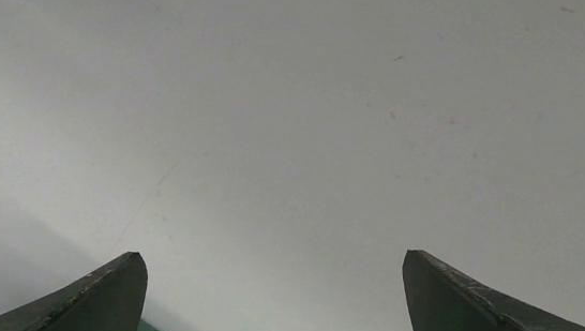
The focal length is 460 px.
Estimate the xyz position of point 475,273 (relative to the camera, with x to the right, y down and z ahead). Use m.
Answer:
(0.130, 0.078, 0.328)

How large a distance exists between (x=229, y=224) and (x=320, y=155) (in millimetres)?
83

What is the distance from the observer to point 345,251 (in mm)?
332

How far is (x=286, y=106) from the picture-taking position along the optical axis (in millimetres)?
325

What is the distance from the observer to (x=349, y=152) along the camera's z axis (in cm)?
32.6

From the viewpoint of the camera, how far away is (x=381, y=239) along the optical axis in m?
0.329

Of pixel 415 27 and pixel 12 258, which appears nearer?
pixel 415 27

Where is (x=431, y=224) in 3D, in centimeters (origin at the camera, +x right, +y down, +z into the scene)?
(9.8, 4.2, 32.7)

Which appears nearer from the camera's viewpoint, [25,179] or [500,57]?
[500,57]

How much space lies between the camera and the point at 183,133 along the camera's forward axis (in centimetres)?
33.1

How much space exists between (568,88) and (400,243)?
0.495ft

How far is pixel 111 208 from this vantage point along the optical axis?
33.9 centimetres

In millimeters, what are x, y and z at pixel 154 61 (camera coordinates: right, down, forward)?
(-97, -73, 328)

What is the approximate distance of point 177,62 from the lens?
0.327 meters

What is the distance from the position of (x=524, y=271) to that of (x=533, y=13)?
0.174 m

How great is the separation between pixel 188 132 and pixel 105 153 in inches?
2.54

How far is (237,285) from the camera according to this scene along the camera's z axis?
0.338 m

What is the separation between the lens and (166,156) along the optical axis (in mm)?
333

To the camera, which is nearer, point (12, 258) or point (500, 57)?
point (500, 57)

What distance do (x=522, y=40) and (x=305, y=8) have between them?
0.144m

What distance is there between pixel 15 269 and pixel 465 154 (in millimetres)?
348
